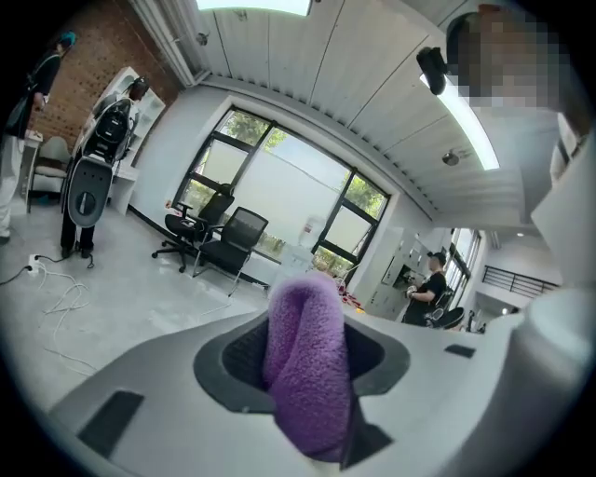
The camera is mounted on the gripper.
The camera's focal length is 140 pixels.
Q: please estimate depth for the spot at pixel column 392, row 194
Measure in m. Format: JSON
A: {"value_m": 2.44}
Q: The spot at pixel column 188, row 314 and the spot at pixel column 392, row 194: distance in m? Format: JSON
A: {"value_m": 3.53}
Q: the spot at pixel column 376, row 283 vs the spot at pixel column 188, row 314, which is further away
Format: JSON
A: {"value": "spot at pixel column 376, row 283"}
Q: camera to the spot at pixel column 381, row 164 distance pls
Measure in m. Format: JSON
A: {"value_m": 2.04}
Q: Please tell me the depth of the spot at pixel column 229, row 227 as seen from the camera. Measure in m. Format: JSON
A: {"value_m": 1.66}
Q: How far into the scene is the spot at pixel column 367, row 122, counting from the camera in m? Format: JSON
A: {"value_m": 1.57}
